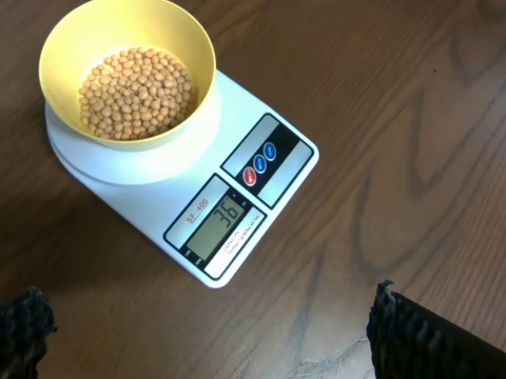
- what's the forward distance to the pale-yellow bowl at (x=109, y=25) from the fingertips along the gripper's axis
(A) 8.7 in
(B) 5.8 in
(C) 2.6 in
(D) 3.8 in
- A
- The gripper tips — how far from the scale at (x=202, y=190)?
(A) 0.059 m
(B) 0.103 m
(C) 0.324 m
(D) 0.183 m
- D
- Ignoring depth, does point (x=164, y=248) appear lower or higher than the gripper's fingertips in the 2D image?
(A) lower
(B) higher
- B
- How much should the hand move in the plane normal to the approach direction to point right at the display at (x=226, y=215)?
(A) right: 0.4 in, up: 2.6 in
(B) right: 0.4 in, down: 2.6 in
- B
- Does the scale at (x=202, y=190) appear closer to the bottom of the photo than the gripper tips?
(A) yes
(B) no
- B
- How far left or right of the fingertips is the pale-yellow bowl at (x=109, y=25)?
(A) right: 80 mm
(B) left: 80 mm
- B
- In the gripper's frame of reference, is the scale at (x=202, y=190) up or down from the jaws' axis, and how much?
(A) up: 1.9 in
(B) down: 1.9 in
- B
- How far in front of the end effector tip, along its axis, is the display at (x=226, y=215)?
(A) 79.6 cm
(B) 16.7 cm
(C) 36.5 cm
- B
